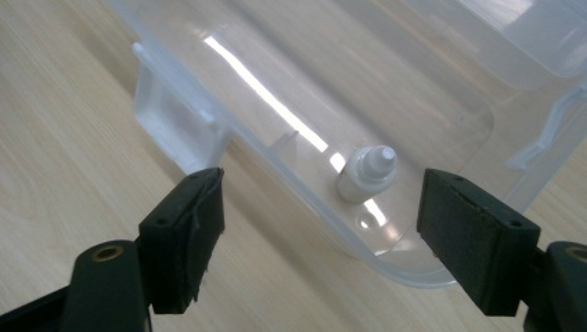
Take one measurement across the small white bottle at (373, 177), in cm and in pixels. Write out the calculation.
True size ≈ 2.8 cm
Edge pixels: (348, 162), (388, 186)
Apparent size = √((388 - 348)² + (186 - 162)²) = 47 px
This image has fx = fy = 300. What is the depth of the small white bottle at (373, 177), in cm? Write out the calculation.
Distance = focal length · true size / apparent size = 300 · 2.8 / 47 = 17.9 cm
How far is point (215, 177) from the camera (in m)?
0.095
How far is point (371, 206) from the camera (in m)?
0.232
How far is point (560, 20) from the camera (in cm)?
26.7
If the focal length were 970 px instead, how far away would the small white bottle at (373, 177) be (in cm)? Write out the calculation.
Distance = focal length · true size / apparent size = 970 · 2.8 / 47 = 57.8 cm
